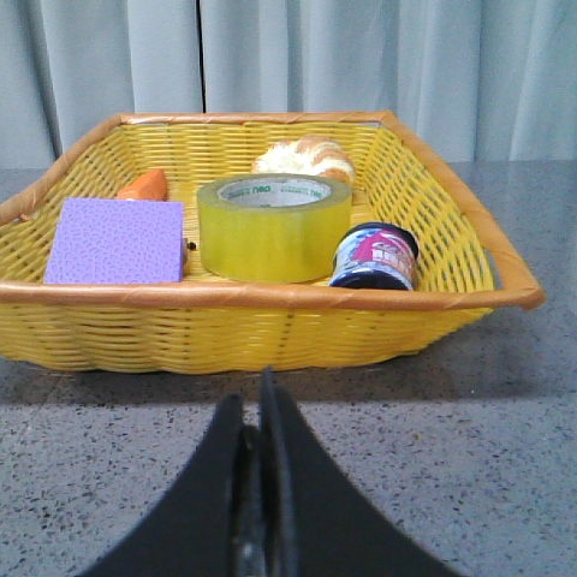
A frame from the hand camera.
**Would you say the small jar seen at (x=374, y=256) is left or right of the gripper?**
Right.

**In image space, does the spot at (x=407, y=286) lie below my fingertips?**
No.

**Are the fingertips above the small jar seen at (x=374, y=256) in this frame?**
No.

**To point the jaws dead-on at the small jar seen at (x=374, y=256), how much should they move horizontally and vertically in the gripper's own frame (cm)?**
6.3 centimeters to the right and 2.9 centimeters down.

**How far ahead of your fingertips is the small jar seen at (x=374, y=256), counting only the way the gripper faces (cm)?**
About 19.5 centimeters.

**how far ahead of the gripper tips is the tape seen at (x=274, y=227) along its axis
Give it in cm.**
About 26.5 centimeters.

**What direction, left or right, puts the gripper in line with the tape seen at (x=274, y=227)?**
Right.

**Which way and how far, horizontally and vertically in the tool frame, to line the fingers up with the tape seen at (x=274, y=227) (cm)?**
1.4 centimeters to the right and 3.3 centimeters down.

